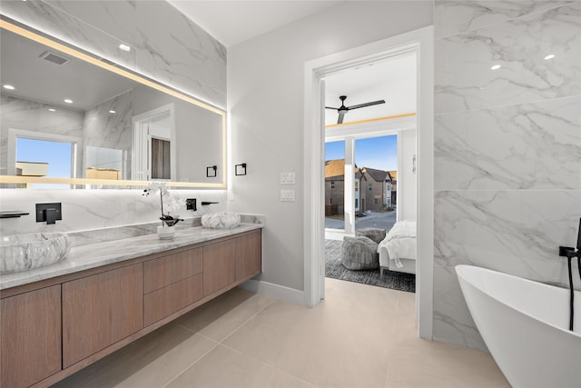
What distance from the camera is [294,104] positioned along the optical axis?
245 centimetres

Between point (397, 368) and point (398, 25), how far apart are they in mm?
2569

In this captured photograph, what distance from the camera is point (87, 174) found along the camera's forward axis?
5.65ft

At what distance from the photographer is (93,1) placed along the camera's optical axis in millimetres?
1739

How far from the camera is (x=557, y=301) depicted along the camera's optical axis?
1.43 m

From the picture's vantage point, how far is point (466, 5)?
1742 millimetres

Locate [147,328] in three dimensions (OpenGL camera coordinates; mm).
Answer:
(-931, -875, -1556)

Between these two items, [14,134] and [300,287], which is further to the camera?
[300,287]

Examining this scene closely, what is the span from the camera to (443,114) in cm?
181

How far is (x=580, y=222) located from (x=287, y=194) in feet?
6.74

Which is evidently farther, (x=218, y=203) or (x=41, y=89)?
(x=218, y=203)

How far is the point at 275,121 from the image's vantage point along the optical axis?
2.56 m

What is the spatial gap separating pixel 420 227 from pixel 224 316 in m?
1.89

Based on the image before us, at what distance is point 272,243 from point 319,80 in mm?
1778

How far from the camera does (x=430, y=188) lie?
1859 mm

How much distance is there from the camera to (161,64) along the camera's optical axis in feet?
7.26

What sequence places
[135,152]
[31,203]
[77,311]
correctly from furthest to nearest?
[135,152] → [31,203] → [77,311]

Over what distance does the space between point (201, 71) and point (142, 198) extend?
1.50 metres

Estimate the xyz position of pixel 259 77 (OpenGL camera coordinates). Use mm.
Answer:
(-351, 1301, -2674)

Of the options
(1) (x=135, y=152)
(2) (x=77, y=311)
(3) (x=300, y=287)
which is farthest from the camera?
(3) (x=300, y=287)

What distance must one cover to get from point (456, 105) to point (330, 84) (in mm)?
2342

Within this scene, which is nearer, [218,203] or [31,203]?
[31,203]

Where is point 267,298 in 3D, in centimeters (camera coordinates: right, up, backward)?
(-25, -113, -258)
